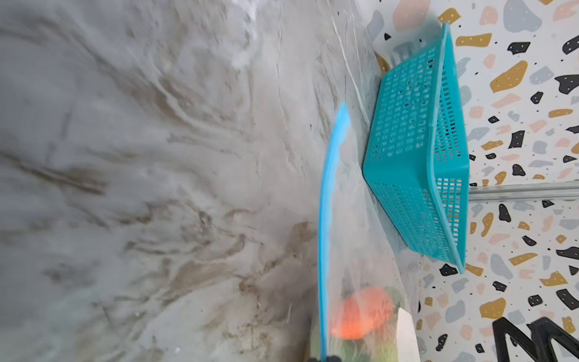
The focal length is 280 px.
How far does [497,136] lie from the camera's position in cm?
56.7

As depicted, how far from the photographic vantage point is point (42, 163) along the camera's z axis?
0.463 ft

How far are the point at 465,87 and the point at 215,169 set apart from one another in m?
0.504

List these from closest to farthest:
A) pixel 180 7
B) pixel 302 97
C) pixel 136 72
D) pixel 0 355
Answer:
pixel 0 355
pixel 136 72
pixel 180 7
pixel 302 97

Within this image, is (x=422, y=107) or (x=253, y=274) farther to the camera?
(x=422, y=107)

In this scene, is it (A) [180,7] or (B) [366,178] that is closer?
(A) [180,7]

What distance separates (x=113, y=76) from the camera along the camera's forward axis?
0.168 m

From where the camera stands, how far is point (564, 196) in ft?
1.972

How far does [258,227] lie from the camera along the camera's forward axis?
239mm

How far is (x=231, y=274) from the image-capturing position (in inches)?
8.38

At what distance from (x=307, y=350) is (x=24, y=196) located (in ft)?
0.823

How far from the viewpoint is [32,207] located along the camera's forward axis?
0.137 meters

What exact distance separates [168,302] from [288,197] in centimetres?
13.3

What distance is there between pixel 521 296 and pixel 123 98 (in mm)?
794

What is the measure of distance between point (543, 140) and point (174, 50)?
687 mm

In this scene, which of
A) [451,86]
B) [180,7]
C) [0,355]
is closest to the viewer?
[0,355]

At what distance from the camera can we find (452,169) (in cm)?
61.5

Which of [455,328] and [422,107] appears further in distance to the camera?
[455,328]

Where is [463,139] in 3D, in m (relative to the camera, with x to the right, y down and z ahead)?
(0.363, -0.080, 0.559)

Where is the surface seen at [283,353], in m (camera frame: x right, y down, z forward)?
(-0.005, 0.152, 0.249)

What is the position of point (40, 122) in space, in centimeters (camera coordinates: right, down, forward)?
(-11.0, -2.3, 14.3)

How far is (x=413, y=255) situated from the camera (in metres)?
0.595

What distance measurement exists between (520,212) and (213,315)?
0.785 meters
